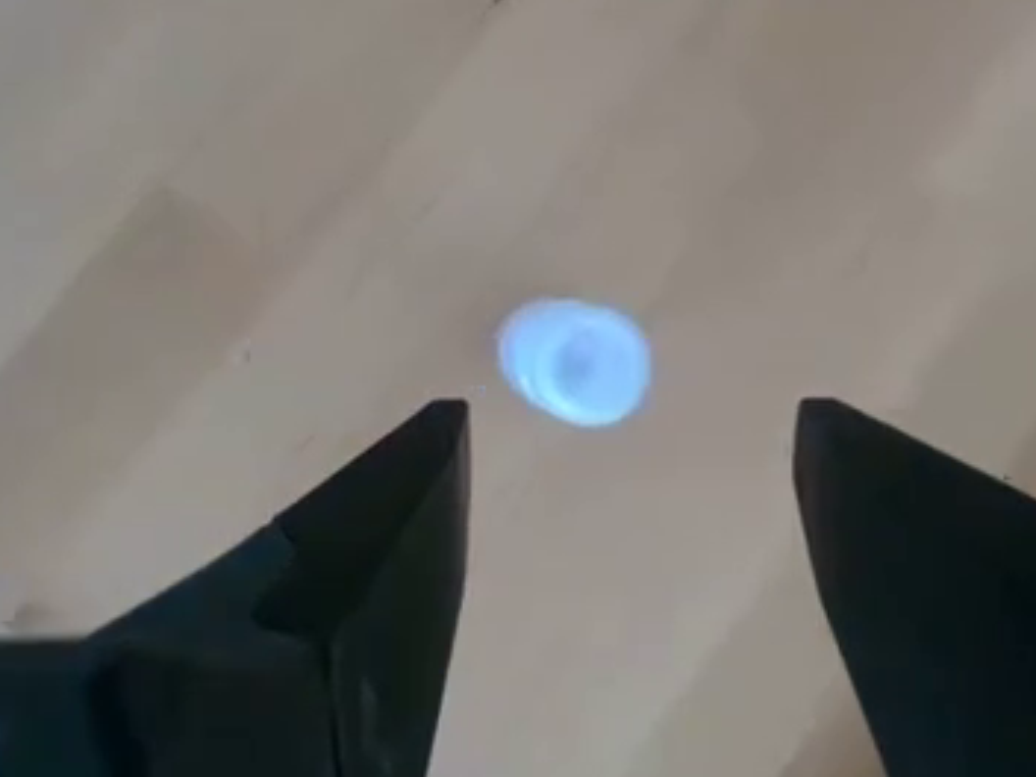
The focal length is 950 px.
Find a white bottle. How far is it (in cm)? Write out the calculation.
Pixel: (578, 366)
Endpoints: (554, 415), (591, 303)
Size in the image = √((591 − 554)² + (415 − 303)²) = 118 px
True size ≈ 3.6 cm
Depth = focal length × true size / size in the image = 950 × 3.6 / 118 = 29.0 cm
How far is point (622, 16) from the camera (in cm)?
30.7
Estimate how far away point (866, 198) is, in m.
0.32
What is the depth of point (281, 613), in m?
0.06
